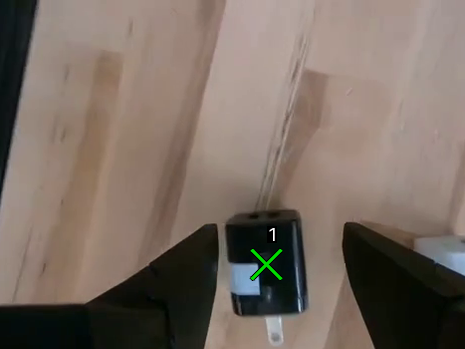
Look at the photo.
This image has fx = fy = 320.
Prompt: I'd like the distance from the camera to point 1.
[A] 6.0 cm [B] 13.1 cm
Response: [B] 13.1 cm

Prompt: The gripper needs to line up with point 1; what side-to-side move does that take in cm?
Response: 0.7 cm left

